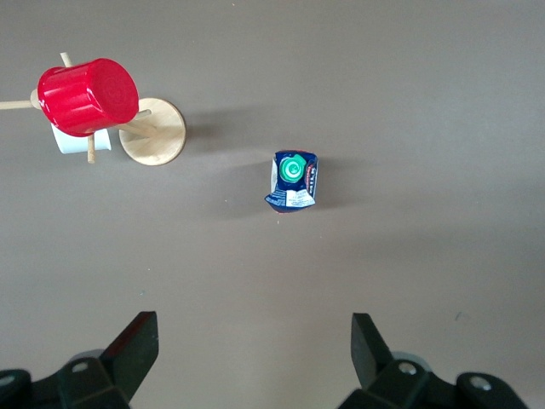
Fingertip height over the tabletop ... 0.471 m
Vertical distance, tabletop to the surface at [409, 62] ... 0.000 m
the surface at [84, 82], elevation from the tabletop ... 0.305 m
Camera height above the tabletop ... 0.626 m
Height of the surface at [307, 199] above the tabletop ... 0.197 m
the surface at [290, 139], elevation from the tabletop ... 0.000 m
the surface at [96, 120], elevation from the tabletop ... 0.286 m
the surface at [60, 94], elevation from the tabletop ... 0.298 m
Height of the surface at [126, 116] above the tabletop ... 0.269 m
